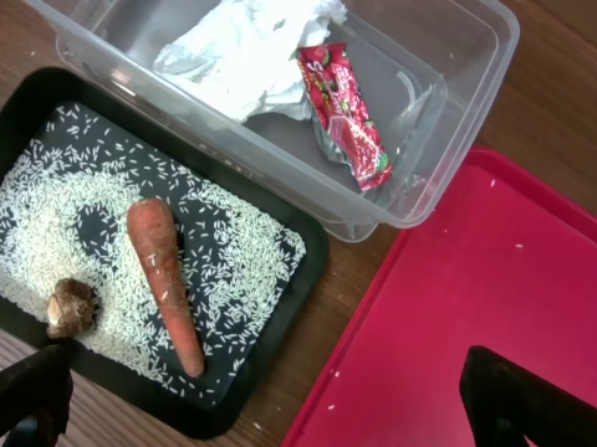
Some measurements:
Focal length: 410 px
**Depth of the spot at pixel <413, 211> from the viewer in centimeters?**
From the lens, the spot at pixel <413, 211> is about 26.9 centimeters away.

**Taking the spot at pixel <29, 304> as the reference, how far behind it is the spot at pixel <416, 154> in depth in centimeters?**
From the camera, the spot at pixel <416, 154> is more distant than the spot at pixel <29, 304> by 6.8 centimeters.

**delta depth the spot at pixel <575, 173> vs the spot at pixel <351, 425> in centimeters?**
The spot at pixel <575, 173> sits deeper in the scene than the spot at pixel <351, 425>, by 7.4 centimeters.

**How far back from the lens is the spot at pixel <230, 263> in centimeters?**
The distance from the camera to the spot at pixel <230, 263> is 34.1 centimeters.

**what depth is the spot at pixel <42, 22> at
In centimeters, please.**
The depth of the spot at pixel <42, 22> is 33.4 centimeters.

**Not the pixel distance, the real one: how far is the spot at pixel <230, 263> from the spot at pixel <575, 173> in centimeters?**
From the spot at pixel <230, 263> to the spot at pixel <575, 173> it is 35.3 centimeters.

